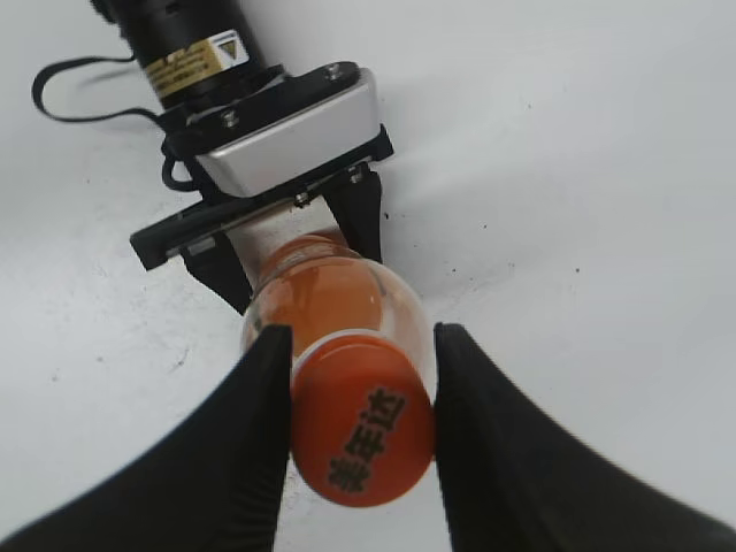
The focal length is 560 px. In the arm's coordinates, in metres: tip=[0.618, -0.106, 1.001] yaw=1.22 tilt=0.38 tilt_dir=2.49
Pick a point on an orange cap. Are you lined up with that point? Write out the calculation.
Orange cap: at (362, 431)
Where the gripper would land: (365, 372)
Offset right in the image ≈ -0.003 m
Offset up in the image ≈ -0.007 m
Image right, in the arm's axes = (cos(yaw), sin(yaw)) = (cos(1.22), sin(1.22)) = (0.344, 0.939)
Image up, in the arm's axes = (-sin(yaw), cos(yaw)) = (-0.939, 0.344)
Move = offset right * image right + offset up * image up = -0.003 * (0.344, 0.939) + (-0.007) * (-0.939, 0.344) = (0.006, -0.005) m
Target = tip + move = (0.618, -0.106) + (0.006, -0.005) = (0.624, -0.111) m
Length of the move = sqrt(0.006^2 + (-0.005)^2) = 0.008 m
Lined up (within 0.02 m)? 0.008 < 0.02, so yes
